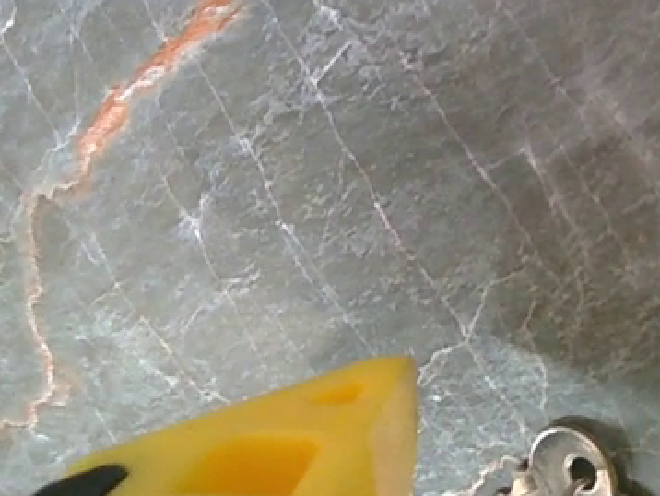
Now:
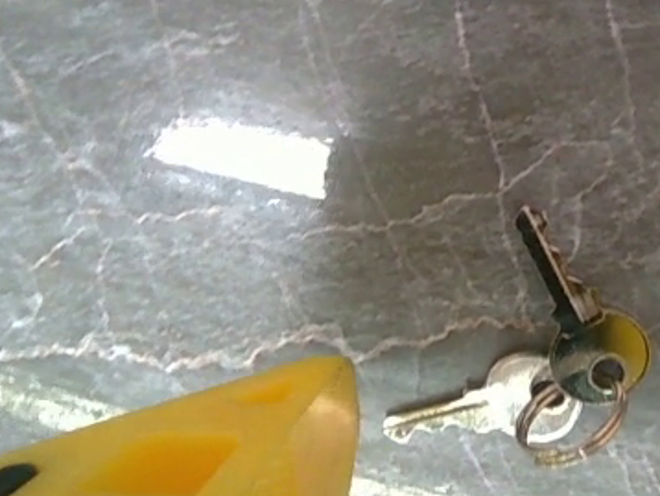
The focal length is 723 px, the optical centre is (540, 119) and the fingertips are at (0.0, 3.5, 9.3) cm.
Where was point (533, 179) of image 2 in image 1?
[484, 321]
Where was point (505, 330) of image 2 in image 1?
[525, 466]
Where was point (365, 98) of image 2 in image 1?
[348, 291]
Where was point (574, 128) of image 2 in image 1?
[493, 266]
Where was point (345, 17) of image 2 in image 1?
[312, 233]
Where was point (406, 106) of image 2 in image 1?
[374, 288]
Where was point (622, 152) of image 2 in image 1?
[538, 275]
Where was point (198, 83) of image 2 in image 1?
[252, 314]
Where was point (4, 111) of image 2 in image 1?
[165, 369]
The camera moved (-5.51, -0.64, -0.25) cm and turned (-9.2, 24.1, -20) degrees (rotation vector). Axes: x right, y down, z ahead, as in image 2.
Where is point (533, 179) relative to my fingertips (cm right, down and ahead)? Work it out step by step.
In image 1: (484, 321)
Lens distortion: small
With the camera's turn undone = (484, 321) rotated by (9.2, -24.1, 20) degrees = (103, 129)
Disparity in x = 103 − 533 = -430 px
Pixels from centre = 103 − 540 = -437 px
Depth = (focal length × move right − pixels from centre × move ahead) ÷ disparity = (723 × (-5.51) − (-437) × (-0.25)) ÷ (-430) = (-3983.73 − 109.25) ÷ (-430) = -4092.98 ÷ (-430) = 9.5 cm
Right of the camera = (x − centre x) × depth ÷ focal length = (533 − 540) × 9.5 ÷ 723 = -0.1 cm
Down from the camera = (y − centre y) × depth ÷ focal length = (179 − 119) × 9.5 ÷ 723 = 0.8 cm
From the fingertips = (right, down, depth) − fingertips = (-0.1, 0.8, 9.5) − (0.0, 3.5, 9.3) = (-0.1, -2.7, 0.2) cm
Between the fingers? no
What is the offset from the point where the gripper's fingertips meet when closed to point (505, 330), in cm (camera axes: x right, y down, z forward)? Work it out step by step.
In image 1: (525, 466)
Lens distortion: small
With the camera's turn undone = (525, 466) rotated by (9.2, -24.1, 20) degrees = (103, 287)
Disparity in x = 103 − 505 = -402 px
Pixels from centre = 103 − 540 = -437 px
Depth = (focal length × move right − pixels from centre × move ahead) ÷ disparity = (723 × (-5.51) − (-437) × (-0.25)) ÷ (-402) = (-3983.73 − 109.25) ÷ (-402) = -4092.98 ÷ (-402) = 10.2 cm
Right of the camera = (x − centre x) × depth ÷ focal length = (505 − 540) × 10.2 ÷ 723 = -0.5 cm
Down from the camera = (y − centre y) × depth ÷ focal length = (330 − 119) × 10.2 ÷ 723 = 3.0 cm
From the fingertips = (right, down, depth) − fingertips = (-0.5, 3.0, 10.2) − (0.0, 3.5, 9.3) = (-0.5, -0.5, 0.9) cm
Between the fingers? maybe
